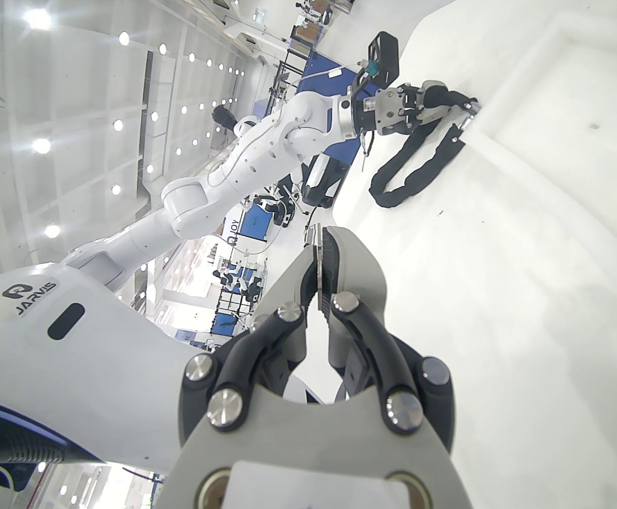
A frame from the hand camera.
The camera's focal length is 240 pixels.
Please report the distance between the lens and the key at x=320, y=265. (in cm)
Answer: I'd estimate 11.3 cm.
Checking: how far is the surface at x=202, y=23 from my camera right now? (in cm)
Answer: Estimated at 467.8 cm.
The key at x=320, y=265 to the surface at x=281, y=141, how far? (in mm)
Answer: Looks like 389 mm.
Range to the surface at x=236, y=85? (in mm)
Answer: Close to 5818 mm.
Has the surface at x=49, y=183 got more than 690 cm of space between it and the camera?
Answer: Nope
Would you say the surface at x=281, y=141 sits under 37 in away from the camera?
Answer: Yep
